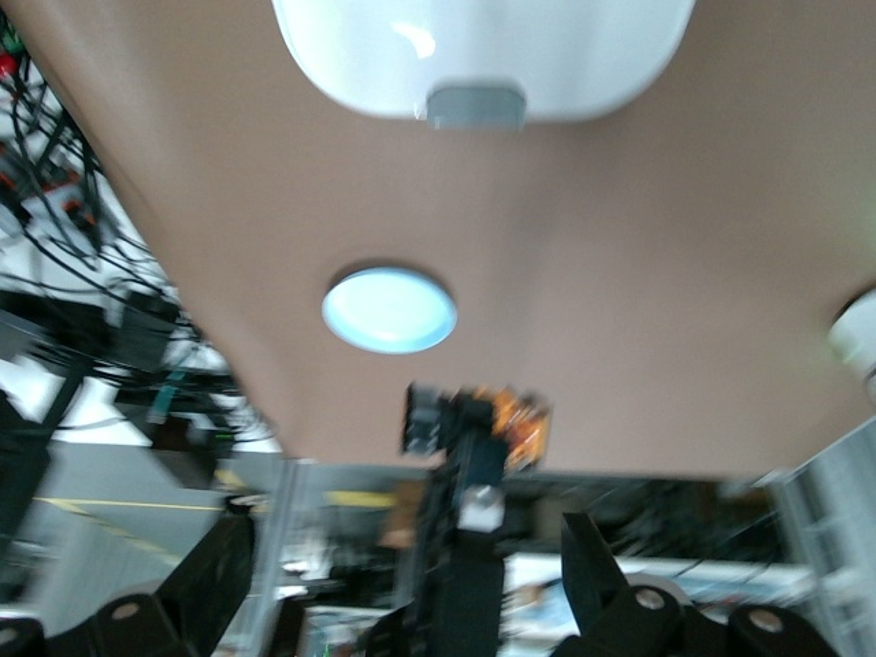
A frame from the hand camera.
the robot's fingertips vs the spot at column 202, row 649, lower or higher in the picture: Higher.
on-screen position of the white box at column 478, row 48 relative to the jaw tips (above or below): Above.
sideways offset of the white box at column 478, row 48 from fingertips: Right: 35 mm.
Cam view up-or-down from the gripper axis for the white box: Up.
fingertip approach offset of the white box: 179 mm.
